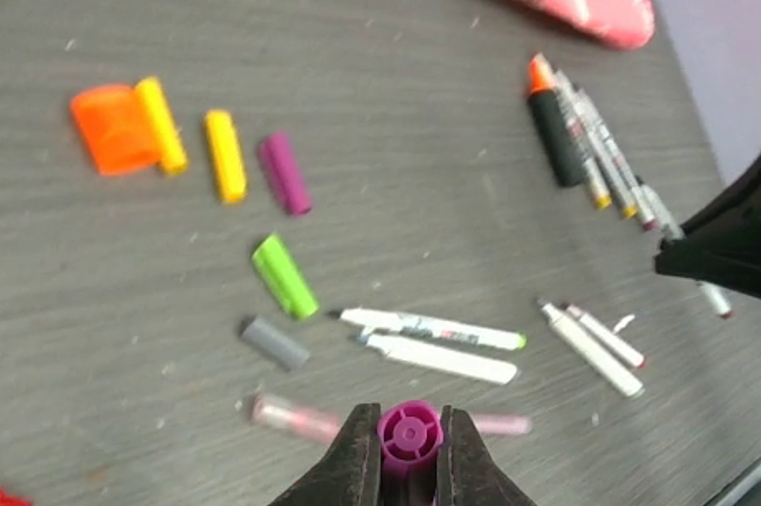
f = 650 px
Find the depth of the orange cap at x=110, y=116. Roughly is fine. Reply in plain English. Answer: The camera is 27cm from the orange cap at x=110, y=116.
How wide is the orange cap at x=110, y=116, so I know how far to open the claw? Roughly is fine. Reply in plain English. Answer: I'd estimate 3cm.
